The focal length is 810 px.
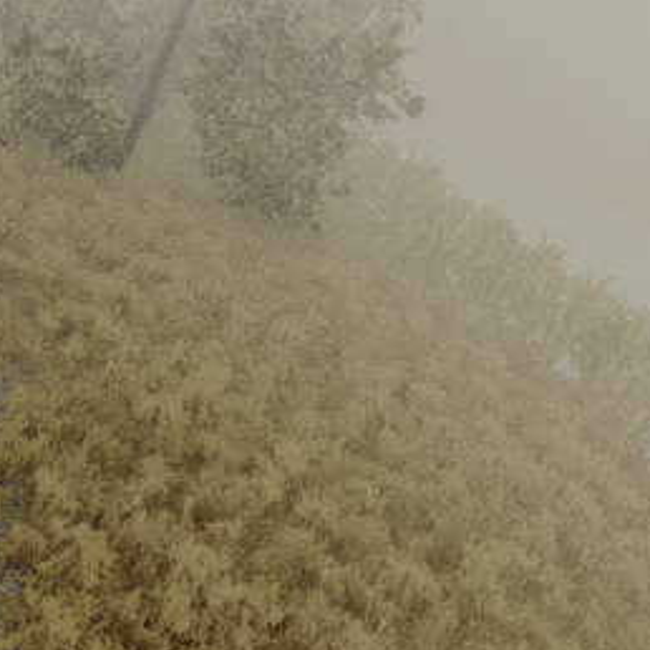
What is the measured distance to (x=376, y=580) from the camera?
8.18 meters

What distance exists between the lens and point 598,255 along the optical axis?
109 feet

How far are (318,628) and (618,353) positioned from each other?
11477 mm

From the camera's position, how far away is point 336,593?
823 centimetres

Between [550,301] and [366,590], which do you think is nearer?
[366,590]

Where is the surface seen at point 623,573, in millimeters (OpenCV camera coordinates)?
(3644, 2922, 10309)

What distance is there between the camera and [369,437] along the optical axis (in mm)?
11585

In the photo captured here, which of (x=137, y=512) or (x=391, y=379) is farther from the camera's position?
(x=391, y=379)

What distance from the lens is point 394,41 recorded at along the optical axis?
1659 cm

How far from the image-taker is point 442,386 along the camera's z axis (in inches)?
554

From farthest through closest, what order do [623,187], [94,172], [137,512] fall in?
[623,187] > [94,172] > [137,512]

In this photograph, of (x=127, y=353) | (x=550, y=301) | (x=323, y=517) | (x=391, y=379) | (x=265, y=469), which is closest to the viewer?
(x=323, y=517)

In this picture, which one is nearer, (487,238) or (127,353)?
(127,353)

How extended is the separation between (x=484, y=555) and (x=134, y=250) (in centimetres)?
821

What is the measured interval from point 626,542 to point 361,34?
10.5 metres

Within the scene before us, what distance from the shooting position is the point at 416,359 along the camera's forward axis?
1372 cm

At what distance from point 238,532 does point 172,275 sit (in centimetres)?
571

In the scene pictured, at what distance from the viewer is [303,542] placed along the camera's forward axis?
8.04m

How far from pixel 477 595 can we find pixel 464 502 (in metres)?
1.15

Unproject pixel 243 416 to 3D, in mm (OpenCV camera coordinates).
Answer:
(-1036, 1097, 10689)
